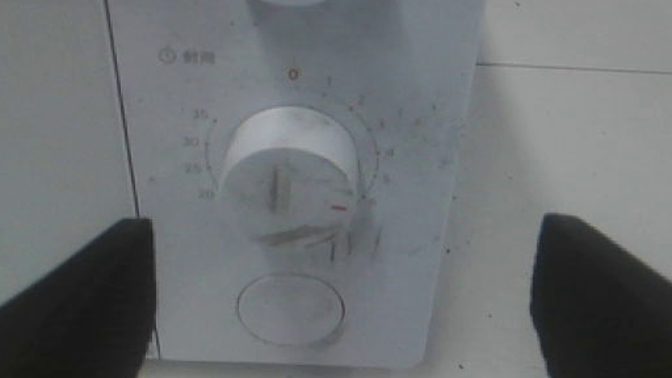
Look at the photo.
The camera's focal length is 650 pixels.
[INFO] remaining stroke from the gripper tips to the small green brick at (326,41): not found
